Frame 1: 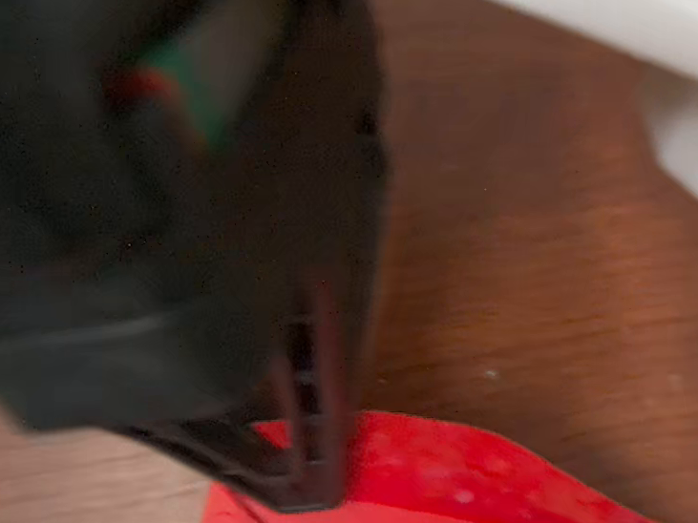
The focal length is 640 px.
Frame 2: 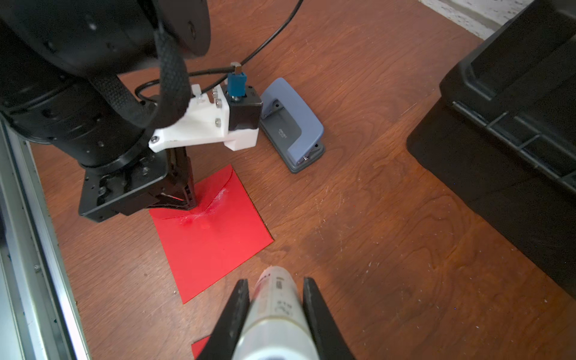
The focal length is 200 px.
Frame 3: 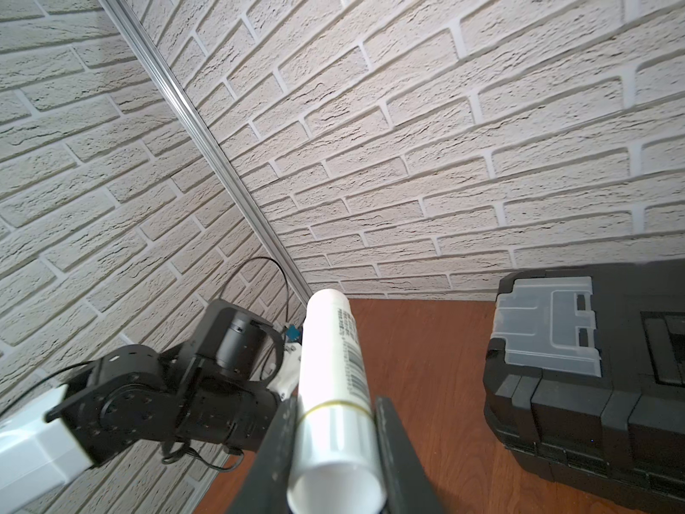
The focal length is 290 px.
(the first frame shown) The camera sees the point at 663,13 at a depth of 55 millimeters.
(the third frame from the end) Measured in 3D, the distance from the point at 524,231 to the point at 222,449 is 77 millimeters.
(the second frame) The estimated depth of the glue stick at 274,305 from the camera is 64 millimeters.
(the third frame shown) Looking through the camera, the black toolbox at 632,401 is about 254 millimeters away.
